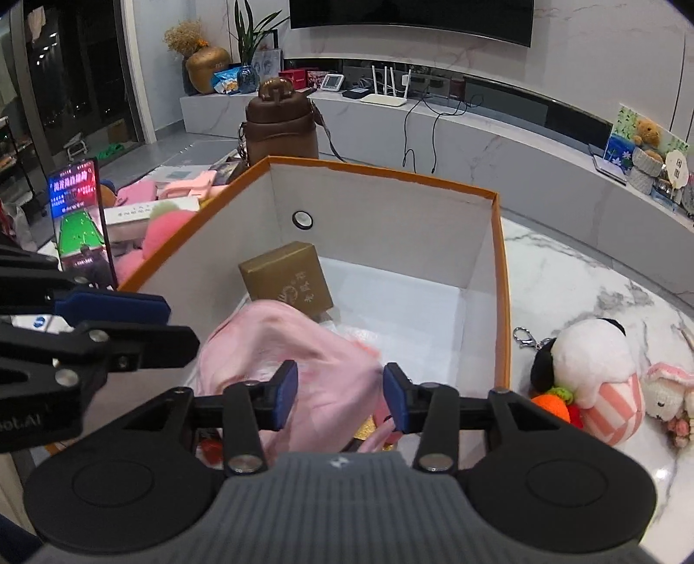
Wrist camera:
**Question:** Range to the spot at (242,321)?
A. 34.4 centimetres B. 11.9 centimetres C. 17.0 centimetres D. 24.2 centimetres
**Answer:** C

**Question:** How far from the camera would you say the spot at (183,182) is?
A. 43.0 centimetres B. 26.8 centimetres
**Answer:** A

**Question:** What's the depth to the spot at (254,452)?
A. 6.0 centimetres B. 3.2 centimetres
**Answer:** A

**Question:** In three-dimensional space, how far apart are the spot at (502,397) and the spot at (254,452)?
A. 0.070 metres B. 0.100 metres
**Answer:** A

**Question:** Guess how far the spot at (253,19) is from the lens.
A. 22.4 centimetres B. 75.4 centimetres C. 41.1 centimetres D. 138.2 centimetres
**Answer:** D

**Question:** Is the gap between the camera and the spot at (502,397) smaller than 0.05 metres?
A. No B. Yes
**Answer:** A

